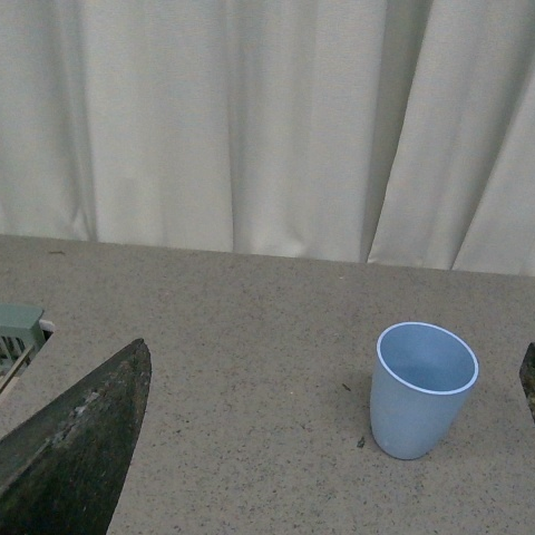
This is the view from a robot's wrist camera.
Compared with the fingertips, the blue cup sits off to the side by 11.0 cm to the right.
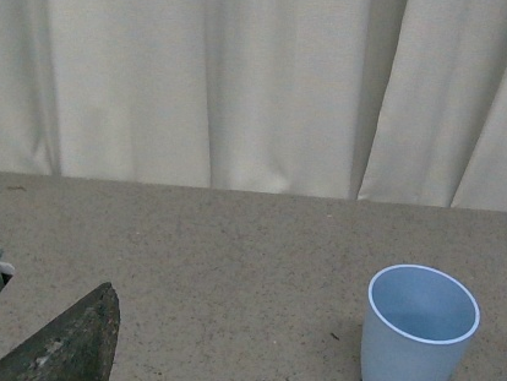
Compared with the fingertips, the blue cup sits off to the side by 11.2 cm to the right.
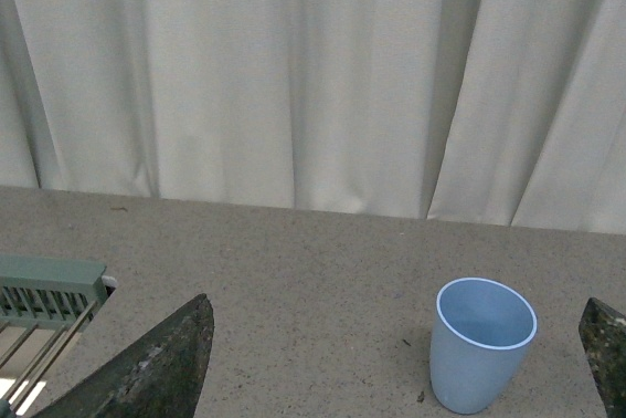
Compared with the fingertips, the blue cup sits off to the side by 11.0 cm to the right.
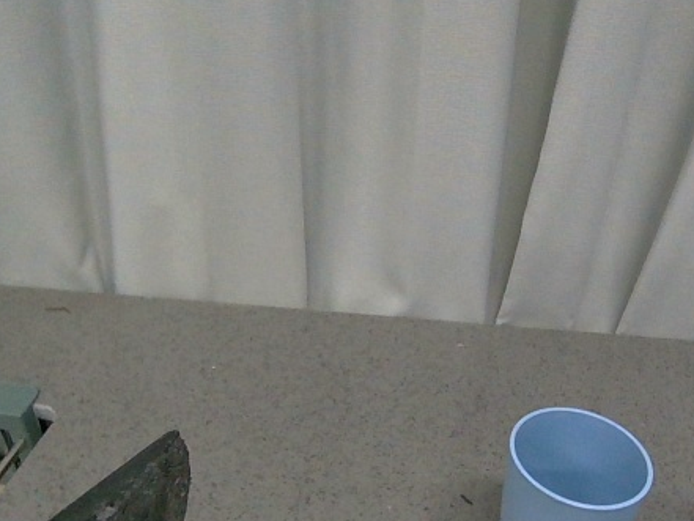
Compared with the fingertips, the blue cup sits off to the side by 11.2 cm to the right.
